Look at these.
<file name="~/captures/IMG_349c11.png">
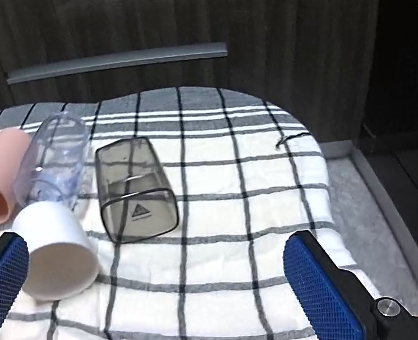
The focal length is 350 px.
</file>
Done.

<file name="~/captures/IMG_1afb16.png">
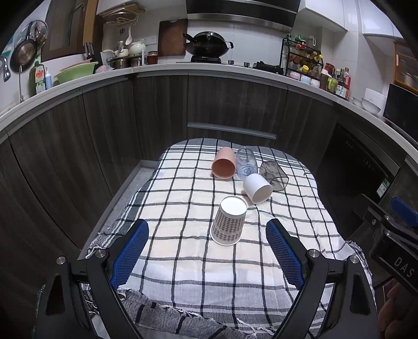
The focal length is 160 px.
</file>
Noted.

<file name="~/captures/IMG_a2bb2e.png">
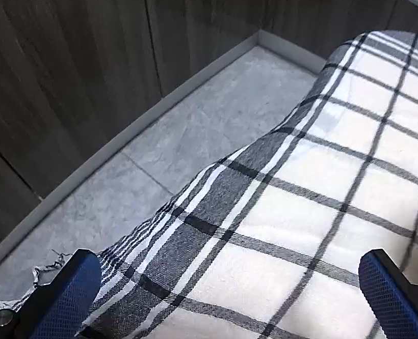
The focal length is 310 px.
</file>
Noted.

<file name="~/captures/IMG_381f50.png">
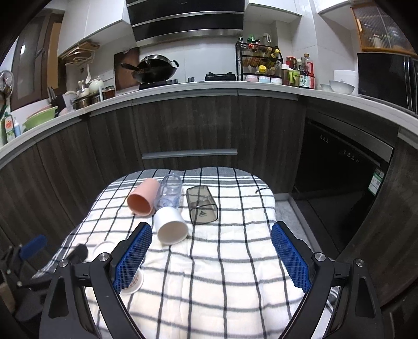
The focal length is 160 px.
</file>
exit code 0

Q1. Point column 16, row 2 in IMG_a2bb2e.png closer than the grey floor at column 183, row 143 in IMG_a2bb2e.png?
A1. Yes

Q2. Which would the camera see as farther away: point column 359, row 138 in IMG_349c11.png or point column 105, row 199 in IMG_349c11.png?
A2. point column 359, row 138 in IMG_349c11.png

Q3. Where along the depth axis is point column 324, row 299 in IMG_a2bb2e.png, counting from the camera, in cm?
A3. 17.9

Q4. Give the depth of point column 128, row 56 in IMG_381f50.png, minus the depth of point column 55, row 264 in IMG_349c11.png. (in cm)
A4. 75.7

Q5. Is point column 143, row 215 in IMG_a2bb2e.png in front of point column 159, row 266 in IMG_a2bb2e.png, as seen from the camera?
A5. No

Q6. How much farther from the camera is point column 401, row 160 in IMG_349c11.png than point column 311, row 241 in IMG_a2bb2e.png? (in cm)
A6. 58.4

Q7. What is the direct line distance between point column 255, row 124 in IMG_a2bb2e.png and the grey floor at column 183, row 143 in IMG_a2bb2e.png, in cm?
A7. 21.6

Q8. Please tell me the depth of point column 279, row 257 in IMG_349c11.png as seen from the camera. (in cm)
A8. 29.1

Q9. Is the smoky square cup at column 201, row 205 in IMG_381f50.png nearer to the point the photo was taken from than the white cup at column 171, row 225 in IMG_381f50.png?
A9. No

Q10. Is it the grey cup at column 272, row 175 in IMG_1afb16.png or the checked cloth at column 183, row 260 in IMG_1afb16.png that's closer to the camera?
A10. checked cloth

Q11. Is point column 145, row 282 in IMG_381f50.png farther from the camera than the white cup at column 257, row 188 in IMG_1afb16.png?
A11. No

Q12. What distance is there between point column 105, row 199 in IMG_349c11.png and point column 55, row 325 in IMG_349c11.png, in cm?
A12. 11.7

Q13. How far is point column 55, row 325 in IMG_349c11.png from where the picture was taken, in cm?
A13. 23.7

